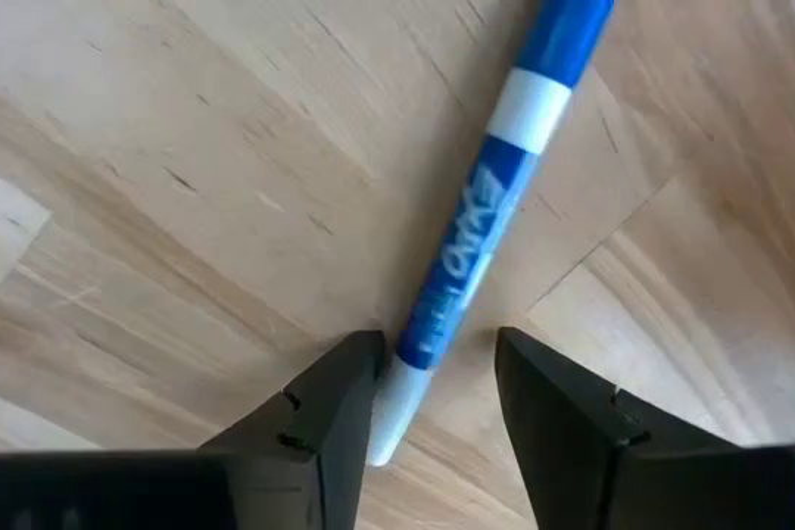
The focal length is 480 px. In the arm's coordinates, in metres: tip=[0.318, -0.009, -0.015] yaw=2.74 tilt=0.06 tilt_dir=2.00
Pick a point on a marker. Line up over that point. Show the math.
Marker: at (480, 251)
Going straight down, the gripper lands at: (439, 346)
Error right in the picture ≈ 0.006 m
Error up in the picture ≈ 0.027 m
Picture right, in the arm's axes = (cos(yaw), sin(yaw)) = (cos(2.74), sin(2.74)) = (-0.920, 0.391)
Picture up, in the arm's axes = (-sin(yaw), cos(yaw)) = (-0.391, -0.920)
Move = error right × picture right + error up × picture up = 0.006 × (-0.920, 0.391) + 0.027 × (-0.391, -0.920) = (-0.016, -0.022) m
New position = tip + move = (0.318, -0.009) + (-0.016, -0.022) = (0.302, -0.031) m
Distance to move = √((-0.016)² + (-0.022)²) = 0.027 m
Lined up before moving (within 0.02 m)? 0.027 ≥ 0.02, so no
